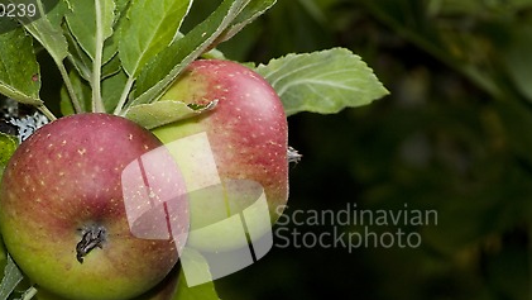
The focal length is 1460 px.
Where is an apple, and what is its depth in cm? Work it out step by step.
Position in the image: (231, 151)
Endpoints: (221, 60), (236, 247)
Size in pixels = sqrt((236 - 221)^2 + (247 - 60)^2) = 188 px
Real size: about 6.6 cm
Distance = focal length * real size / size in pixels = 1460 * 6.6 / 188 = 51.3 cm
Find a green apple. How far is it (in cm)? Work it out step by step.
Position in the image: (92, 209)
Endpoints: (34, 133), (151, 287)
Size in pixels = sqrt((151 - 34)^2 + (287 - 133)^2) = 193 px
Real size: about 6.5 cm
Distance = focal length * real size / size in pixels = 1460 * 6.5 / 193 = 49.2 cm
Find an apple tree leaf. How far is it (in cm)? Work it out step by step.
Position in the image: (322, 81)
Endpoints: (258, 72), (387, 90)
Size in pixels = sqrt((387 - 258)^2 + (90 - 72)^2) = 130 px
Real size: about 5.0 cm
Distance = focal length * real size / size in pixels = 1460 * 5.0 / 130 = 56.2 cm
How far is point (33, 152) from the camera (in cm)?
48.7
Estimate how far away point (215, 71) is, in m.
0.521
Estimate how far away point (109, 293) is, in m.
0.502
